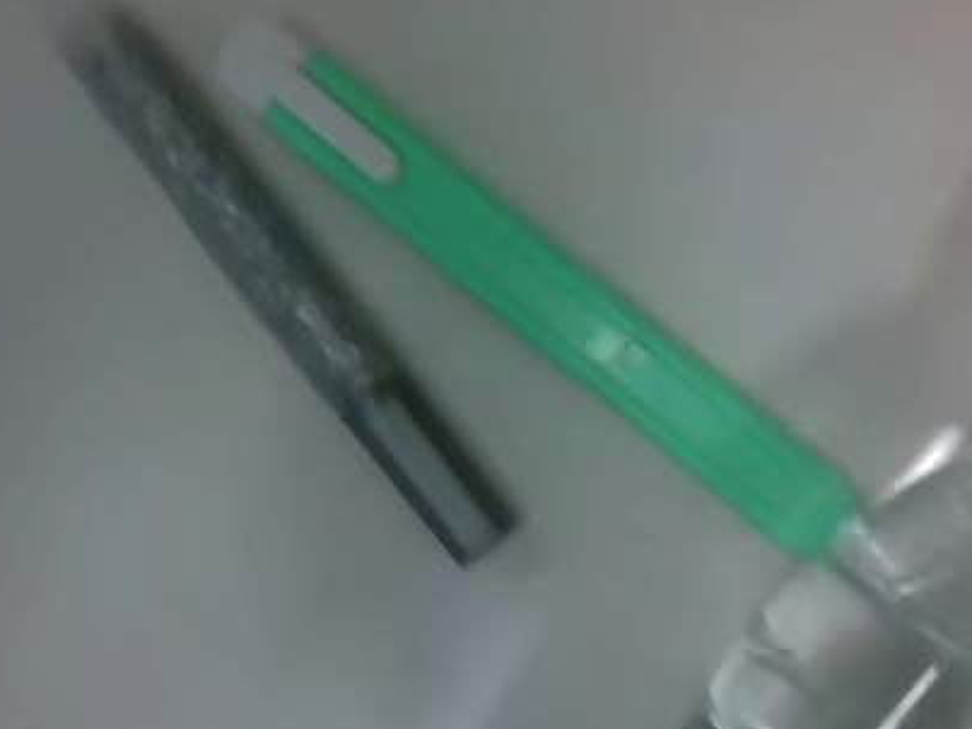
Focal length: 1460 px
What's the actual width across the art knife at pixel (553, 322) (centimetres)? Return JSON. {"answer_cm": 1.5}
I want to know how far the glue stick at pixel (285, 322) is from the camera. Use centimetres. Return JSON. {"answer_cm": 23.8}
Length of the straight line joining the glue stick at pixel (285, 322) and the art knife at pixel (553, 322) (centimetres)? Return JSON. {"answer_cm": 4.4}
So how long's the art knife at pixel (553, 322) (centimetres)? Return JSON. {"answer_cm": 12.3}
